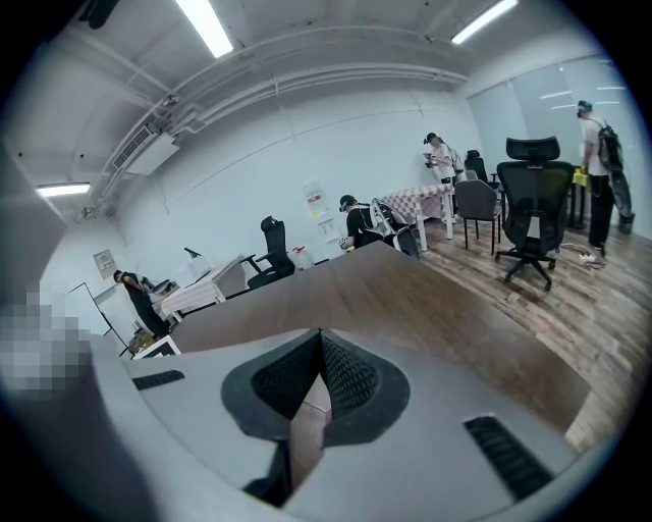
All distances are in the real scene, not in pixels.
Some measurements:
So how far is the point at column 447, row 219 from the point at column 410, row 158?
1.23 m
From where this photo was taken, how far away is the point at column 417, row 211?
1.54 m
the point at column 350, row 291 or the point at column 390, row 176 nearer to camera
the point at column 350, row 291
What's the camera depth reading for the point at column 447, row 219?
1.67 m
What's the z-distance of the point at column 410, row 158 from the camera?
2.11 m
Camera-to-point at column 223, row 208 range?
2.10 m
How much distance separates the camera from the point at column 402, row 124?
1.94 m
